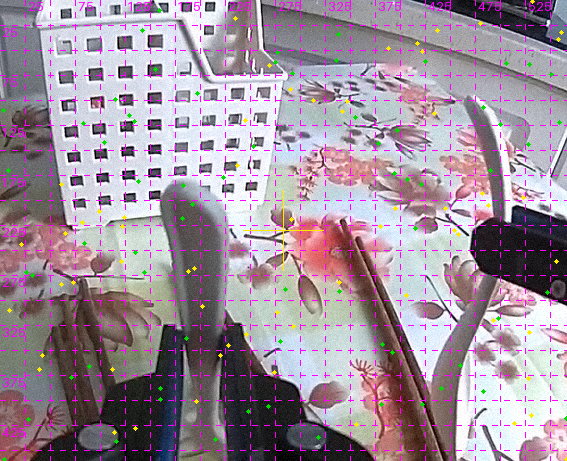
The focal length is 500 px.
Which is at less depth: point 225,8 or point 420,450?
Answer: point 420,450
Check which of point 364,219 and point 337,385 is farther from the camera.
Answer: point 364,219
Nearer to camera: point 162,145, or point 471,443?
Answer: point 471,443
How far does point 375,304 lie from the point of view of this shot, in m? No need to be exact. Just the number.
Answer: 0.31
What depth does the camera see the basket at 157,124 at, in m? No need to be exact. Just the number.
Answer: 0.29
